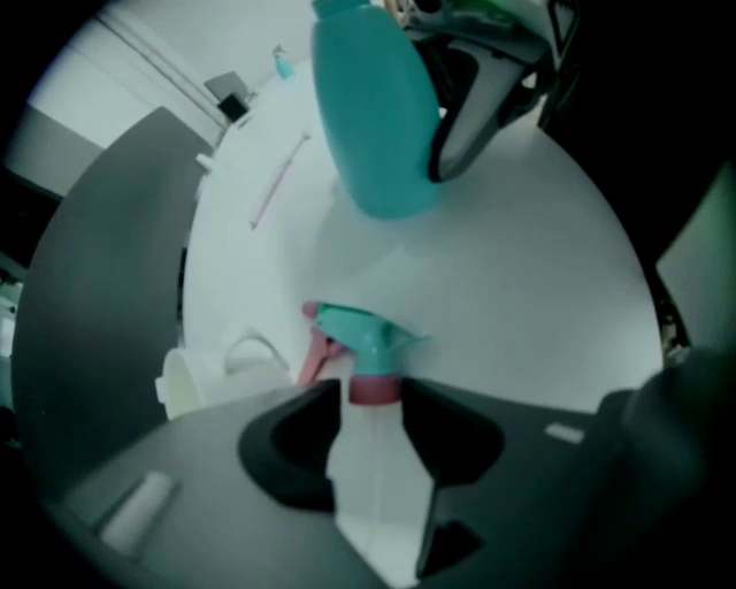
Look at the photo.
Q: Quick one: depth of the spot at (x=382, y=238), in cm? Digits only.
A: 13.1
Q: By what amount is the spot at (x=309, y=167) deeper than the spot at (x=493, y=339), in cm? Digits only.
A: 7.7
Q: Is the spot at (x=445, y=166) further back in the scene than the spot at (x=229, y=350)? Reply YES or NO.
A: NO
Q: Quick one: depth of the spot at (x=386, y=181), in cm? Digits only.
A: 9.4
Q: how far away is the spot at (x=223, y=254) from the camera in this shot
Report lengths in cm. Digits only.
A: 18.9
